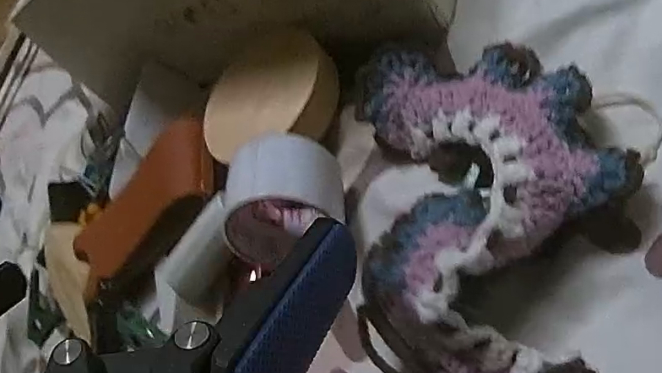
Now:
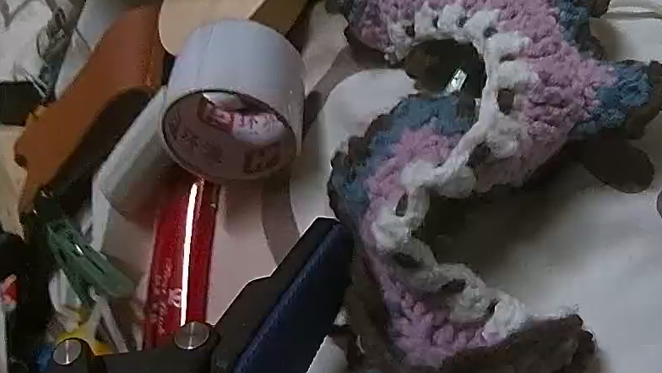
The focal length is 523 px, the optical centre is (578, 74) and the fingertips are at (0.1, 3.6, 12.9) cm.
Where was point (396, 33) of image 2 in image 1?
[418, 136]
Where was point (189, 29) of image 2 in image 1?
[237, 142]
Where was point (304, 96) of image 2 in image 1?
[344, 193]
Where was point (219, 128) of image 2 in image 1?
[272, 224]
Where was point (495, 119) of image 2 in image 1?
[503, 210]
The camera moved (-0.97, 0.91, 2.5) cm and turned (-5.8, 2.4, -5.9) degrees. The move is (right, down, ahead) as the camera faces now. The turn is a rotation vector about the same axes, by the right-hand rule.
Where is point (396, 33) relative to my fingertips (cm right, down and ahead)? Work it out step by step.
Same point in image 1: (418, 136)
Lens distortion: too large to triangulate
Depth ≈ 13.7 cm
Right of the camera ≈ -5.0 cm
Down from the camera ≈ -1.1 cm
From the fingertips = (right, down, depth) - fingertips = (-5.0, -1.1, 13.7) - (0.1, 3.6, 12.9) = (-5.1, -4.7, 0.8) cm
Between the fingers? no
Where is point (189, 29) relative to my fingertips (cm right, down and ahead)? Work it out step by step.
Same point in image 1: (237, 142)
Lens distortion: too large to triangulate
Depth ≈ 14.4 cm
Right of the camera ≈ -13.5 cm
Down from the camera ≈ -1.6 cm
From the fingertips = (right, down, depth) - fingertips = (-13.5, -1.6, 14.4) - (0.1, 3.6, 12.9) = (-13.6, -5.2, 1.5) cm
Between the fingers? no
